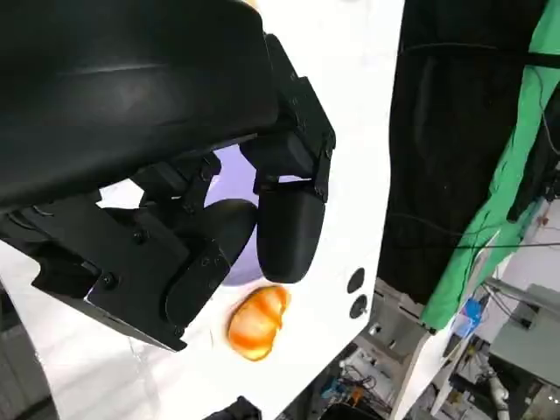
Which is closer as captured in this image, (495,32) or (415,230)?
(495,32)

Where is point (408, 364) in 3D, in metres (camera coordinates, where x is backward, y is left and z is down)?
(-0.875, -0.315, 0.393)

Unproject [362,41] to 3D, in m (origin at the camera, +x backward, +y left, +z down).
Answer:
(-0.435, -0.099, -0.217)

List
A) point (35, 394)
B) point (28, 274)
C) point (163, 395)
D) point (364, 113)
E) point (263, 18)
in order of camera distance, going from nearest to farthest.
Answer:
point (28, 274)
point (263, 18)
point (163, 395)
point (364, 113)
point (35, 394)

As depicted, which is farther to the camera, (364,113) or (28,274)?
(364,113)

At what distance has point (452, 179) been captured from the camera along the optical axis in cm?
75.8

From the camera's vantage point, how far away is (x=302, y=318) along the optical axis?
55.8cm

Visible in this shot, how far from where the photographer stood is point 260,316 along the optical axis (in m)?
0.418

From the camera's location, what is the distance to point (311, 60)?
0.384 meters

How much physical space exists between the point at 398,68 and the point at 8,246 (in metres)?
0.796

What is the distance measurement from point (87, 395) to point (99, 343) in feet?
0.182

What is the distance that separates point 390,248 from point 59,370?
0.771 metres

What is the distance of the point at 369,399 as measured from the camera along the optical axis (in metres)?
1.499

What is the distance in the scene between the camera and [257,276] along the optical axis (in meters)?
0.408

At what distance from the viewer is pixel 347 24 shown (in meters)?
0.405

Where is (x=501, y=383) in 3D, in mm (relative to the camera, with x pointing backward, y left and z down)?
(-1231, -785, 626)

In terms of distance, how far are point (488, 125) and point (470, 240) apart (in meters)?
0.243

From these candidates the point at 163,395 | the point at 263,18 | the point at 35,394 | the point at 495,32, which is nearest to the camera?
the point at 263,18

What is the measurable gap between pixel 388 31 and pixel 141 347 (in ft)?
1.629

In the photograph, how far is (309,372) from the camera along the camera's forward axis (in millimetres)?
643

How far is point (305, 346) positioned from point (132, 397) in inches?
12.20

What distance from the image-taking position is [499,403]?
1174 mm

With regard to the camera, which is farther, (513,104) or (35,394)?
(35,394)
